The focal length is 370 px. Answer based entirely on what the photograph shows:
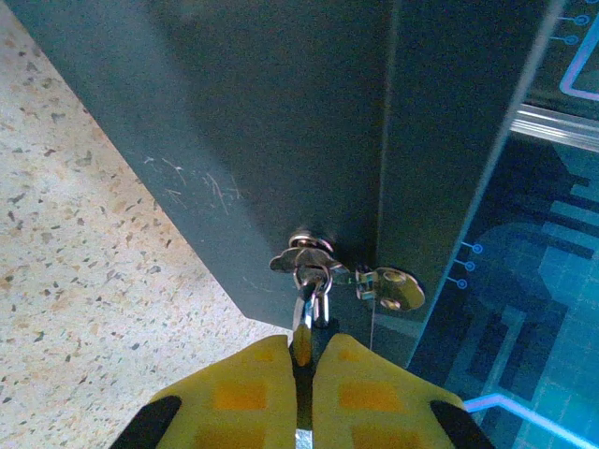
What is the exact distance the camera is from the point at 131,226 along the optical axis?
12.9 centimetres

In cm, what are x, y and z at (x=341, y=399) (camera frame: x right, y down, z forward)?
(0.7, 3.1, 6.3)

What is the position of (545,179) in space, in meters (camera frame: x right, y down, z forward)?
(0.471, -0.086, 0.691)

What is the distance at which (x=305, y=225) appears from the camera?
9.0cm

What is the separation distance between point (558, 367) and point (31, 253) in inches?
29.59

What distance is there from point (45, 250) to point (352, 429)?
0.326ft

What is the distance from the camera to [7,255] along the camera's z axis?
97mm

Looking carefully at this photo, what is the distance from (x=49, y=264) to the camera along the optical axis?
0.354ft

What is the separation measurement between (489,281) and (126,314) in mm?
680

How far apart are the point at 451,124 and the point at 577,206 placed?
77.8 cm

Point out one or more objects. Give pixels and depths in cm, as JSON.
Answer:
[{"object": "thin metal strip", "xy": [300, 340], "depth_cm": 8.4}, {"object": "dark wall", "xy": [281, 123], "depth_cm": 6.7}, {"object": "key", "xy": [300, 261], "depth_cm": 9.4}]

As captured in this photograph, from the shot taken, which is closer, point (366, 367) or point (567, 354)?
point (366, 367)

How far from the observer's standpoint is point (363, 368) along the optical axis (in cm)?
7.3

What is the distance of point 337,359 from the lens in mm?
76

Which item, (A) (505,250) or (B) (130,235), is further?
(A) (505,250)

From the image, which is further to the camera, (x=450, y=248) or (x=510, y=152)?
(x=510, y=152)

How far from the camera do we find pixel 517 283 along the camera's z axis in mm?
657

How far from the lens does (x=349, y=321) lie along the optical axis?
0.126m
